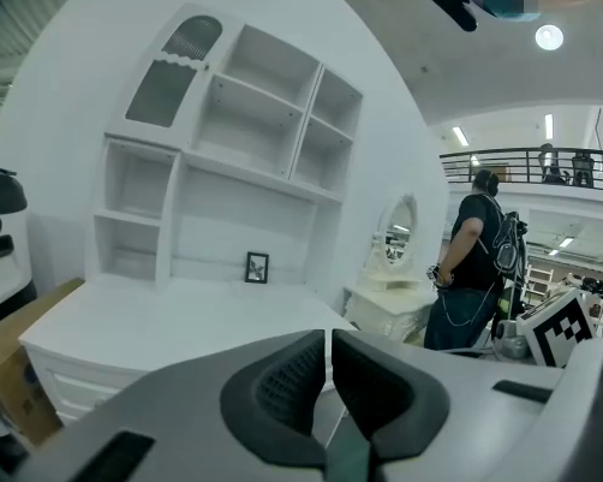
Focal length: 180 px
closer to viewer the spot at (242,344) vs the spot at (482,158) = The spot at (242,344)
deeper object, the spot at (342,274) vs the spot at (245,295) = The spot at (342,274)
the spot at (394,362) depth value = 63 millimetres
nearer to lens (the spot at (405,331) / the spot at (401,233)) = The spot at (405,331)
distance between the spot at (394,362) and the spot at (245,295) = 817 millimetres
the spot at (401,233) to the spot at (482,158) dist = 4304 millimetres
